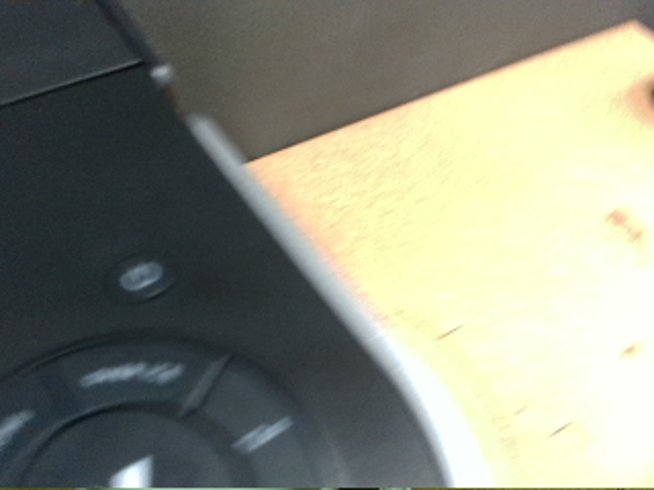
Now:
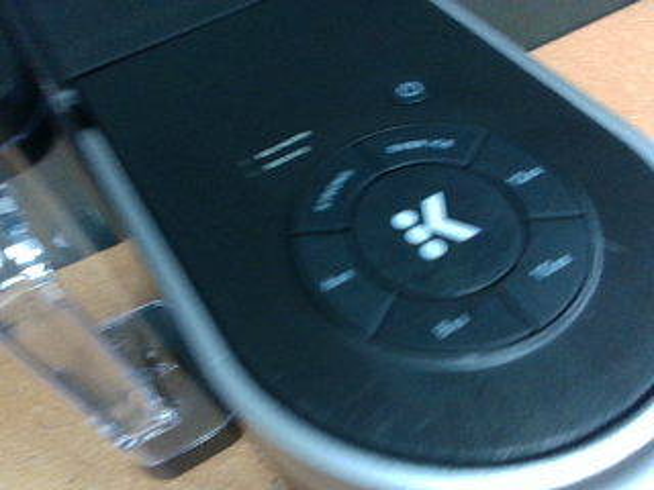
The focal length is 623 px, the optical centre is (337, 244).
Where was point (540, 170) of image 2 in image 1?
[287, 423]
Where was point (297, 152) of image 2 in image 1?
out of view
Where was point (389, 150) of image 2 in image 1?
[88, 380]
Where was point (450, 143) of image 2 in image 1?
[175, 374]
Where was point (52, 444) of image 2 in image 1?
out of view
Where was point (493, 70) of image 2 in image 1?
[253, 253]
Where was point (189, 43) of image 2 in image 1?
out of view
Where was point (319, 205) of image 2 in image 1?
out of view
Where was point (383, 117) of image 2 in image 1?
[92, 320]
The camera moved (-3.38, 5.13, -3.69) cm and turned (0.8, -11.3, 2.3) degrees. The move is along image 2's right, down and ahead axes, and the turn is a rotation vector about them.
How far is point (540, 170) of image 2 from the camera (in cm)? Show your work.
Same point in image 1: (287, 423)
Lens distortion: small
Without the rotation = (287, 423) rotated by (-0.8, 11.3, -2.3) degrees = (418, 433)
Parallax in y = 433 - 170 = 263 px
Pixels from centre = 433 - 244 = 189 px
Depth = (focal length * move down - pixels from centre * move ahead) / parallax = (623 * 5.13 - 189 * (-3.69)) / 263 = (3195.99 - (-697.41)) / 263 = 3893.4 / 263 = 14.8 cm
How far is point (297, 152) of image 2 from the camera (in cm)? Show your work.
Same point in image 1: out of view, so can't triangulate
Depth: about 16.0 cm
